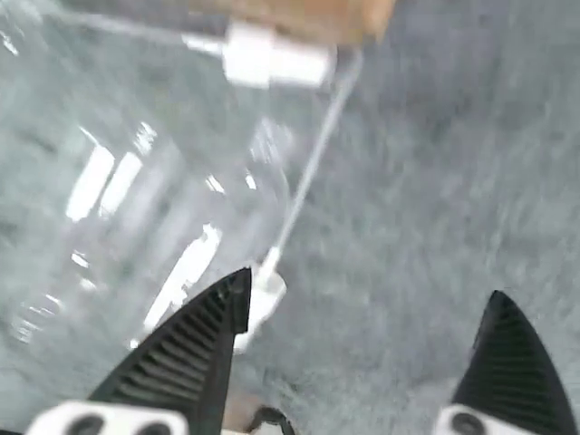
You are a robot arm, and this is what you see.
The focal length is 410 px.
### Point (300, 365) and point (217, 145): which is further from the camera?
point (300, 365)

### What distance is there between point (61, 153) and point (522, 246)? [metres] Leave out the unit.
0.224

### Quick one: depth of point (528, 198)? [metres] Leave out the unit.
0.192

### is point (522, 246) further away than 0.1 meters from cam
Yes

